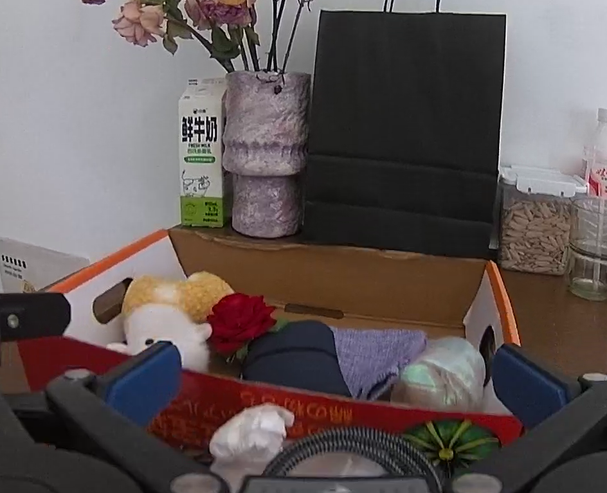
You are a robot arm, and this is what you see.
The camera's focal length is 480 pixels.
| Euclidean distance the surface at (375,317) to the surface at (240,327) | 15.8 centimeters |
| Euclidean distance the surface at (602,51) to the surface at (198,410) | 67.4 centimeters |
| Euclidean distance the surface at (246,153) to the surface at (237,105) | 7.0 centimeters |
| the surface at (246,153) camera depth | 66.4 centimeters |
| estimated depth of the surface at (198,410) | 25.5 centimeters |
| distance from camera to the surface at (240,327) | 35.1 centimeters |
